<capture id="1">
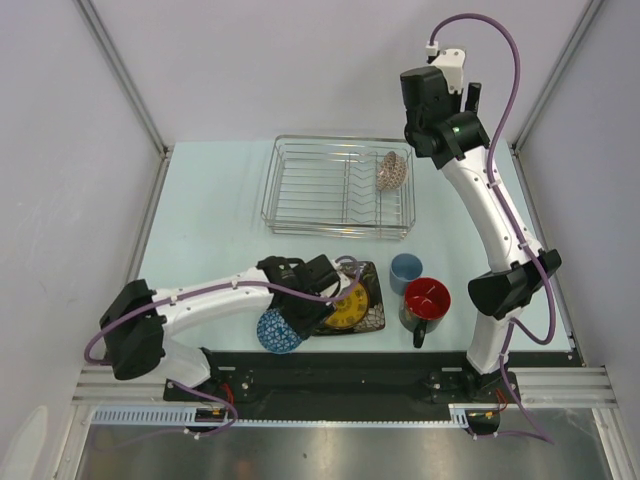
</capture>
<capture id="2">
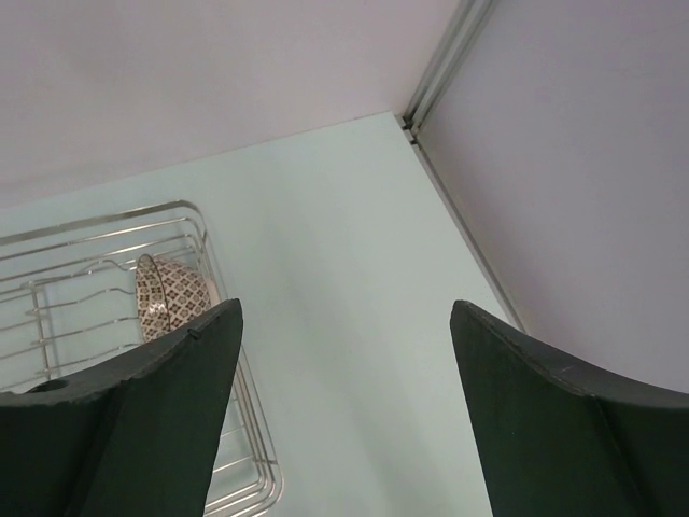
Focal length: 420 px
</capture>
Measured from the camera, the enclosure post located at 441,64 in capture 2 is 60.2 cm away.
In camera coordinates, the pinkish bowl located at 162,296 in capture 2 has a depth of 41.6 cm.
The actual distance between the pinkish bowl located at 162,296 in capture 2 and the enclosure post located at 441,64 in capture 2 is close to 48.2 cm.
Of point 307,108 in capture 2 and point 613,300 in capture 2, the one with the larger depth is point 307,108 in capture 2.
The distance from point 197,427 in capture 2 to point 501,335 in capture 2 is 8.2 cm.
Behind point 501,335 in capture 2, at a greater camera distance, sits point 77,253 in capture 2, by 39.0 cm.
